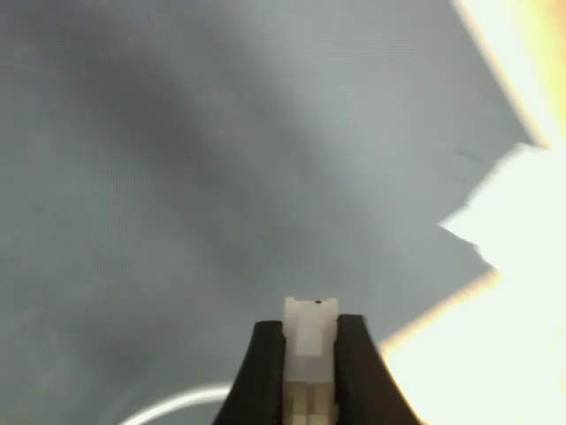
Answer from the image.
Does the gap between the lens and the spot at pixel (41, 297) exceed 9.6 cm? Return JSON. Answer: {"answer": true}
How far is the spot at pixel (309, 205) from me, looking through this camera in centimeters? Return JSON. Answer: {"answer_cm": 20.6}
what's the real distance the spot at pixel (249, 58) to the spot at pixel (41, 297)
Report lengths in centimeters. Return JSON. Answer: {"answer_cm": 12.0}
